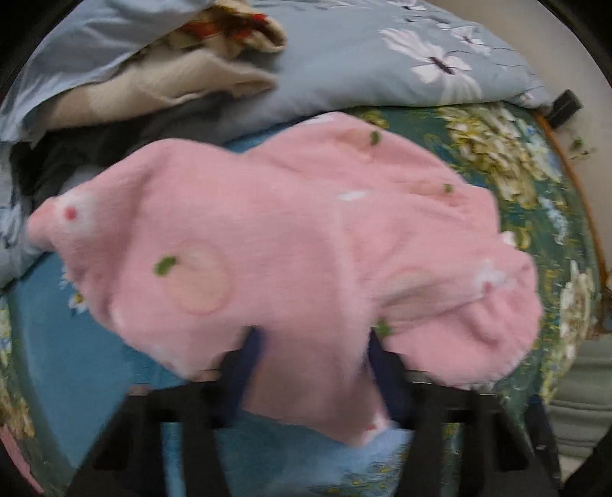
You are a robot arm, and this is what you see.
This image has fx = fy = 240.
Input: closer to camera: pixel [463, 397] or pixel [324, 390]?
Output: Pixel [463, 397]
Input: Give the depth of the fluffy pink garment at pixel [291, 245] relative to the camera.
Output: Around 5.1 inches
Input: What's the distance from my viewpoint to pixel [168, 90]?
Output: Around 5.3 inches
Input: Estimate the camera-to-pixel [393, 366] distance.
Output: Around 3.4 inches
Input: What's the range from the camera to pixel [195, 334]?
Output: Around 4.9 inches
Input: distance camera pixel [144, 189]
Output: Around 5.3 inches
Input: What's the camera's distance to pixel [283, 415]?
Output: Around 4.7 inches
